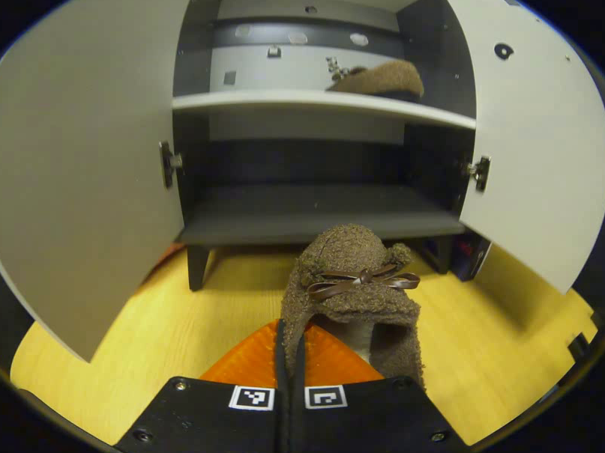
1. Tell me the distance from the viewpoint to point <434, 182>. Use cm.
44.4 centimetres.
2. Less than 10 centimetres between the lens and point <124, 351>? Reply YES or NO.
NO.
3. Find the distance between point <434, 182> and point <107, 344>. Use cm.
66.9 centimetres.
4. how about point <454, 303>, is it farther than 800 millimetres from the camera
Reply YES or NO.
NO.
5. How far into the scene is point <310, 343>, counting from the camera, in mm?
116 millimetres.
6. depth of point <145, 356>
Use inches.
8.5 inches.
